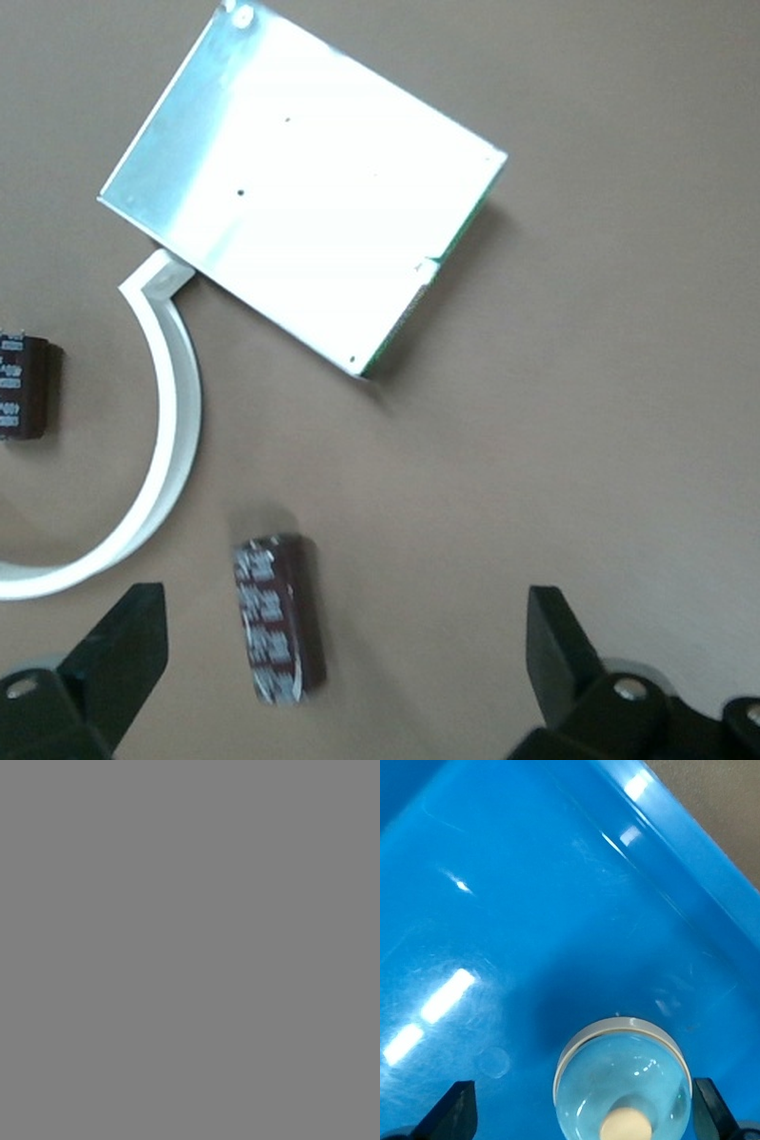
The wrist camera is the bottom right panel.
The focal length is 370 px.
Is it a move to the right to line the TCP up with the blue bell located at (623,1092)?
[A] Yes
[B] No
[A] Yes

